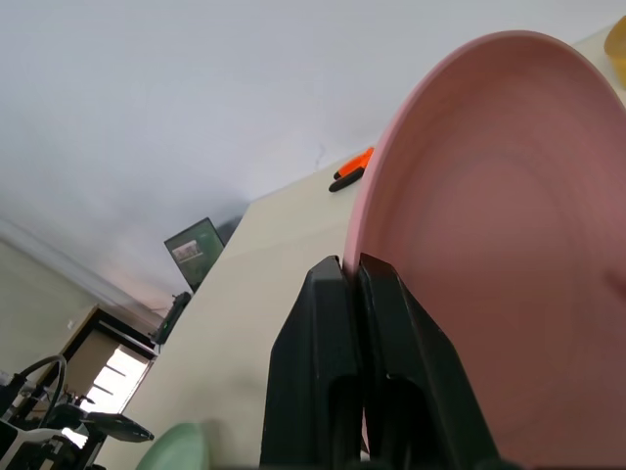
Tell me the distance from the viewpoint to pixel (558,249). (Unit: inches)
Maybe 6.6 in.
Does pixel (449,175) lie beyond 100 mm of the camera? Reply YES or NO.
YES
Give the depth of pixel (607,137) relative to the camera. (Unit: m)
0.164 m or so.
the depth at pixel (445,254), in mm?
About 134 mm from the camera.
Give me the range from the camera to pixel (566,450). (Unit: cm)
About 13.4 cm from the camera.
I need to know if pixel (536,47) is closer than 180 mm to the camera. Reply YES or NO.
YES
